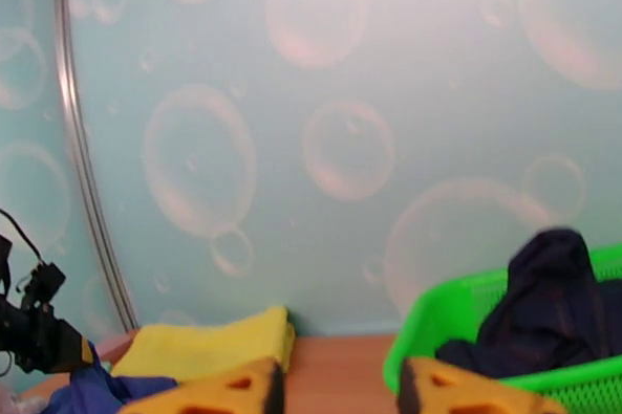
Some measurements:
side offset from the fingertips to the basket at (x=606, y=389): Right by 22.7 cm
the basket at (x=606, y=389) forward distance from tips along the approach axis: 10.6 cm
